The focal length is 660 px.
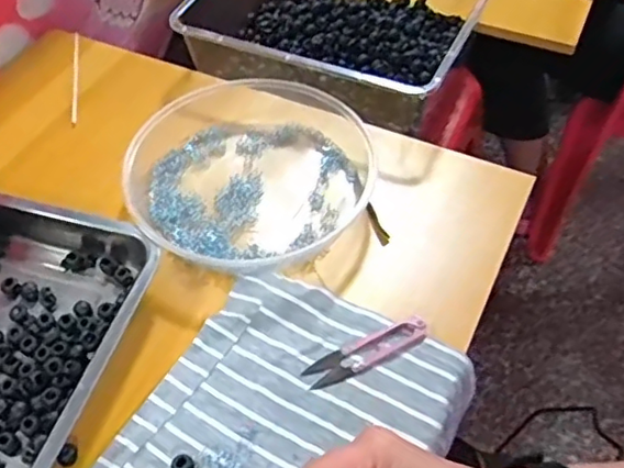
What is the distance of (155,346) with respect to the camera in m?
0.528

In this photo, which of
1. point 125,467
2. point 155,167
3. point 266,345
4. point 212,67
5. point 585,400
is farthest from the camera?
point 585,400

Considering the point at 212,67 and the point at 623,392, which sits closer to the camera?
the point at 212,67

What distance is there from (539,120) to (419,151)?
24.65 inches

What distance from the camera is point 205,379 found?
0.508 metres

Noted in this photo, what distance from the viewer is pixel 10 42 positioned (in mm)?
763

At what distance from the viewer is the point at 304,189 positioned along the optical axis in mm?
625

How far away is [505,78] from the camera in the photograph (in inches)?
44.40

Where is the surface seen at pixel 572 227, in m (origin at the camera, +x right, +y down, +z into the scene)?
(0.493, -0.011, 1.290)

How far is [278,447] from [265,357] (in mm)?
72

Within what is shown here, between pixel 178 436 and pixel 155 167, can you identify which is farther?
pixel 155 167

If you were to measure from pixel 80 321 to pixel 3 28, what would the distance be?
1.363 ft

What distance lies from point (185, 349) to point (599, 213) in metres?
1.029

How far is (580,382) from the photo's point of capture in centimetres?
108.7

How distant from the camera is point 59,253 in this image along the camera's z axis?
57.6cm

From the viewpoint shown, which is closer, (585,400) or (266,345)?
(266,345)

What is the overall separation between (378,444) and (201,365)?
181 mm

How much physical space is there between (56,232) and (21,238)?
0.033 meters

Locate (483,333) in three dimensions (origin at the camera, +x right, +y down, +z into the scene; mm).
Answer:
(290, 168, 1143)

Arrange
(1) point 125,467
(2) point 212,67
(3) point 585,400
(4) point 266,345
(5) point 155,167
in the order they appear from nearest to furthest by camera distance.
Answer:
(1) point 125,467, (4) point 266,345, (5) point 155,167, (2) point 212,67, (3) point 585,400

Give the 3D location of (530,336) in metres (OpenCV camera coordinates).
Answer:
(0.366, 0.173, 1.141)

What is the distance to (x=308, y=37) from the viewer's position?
77.5 centimetres

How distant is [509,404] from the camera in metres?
1.064
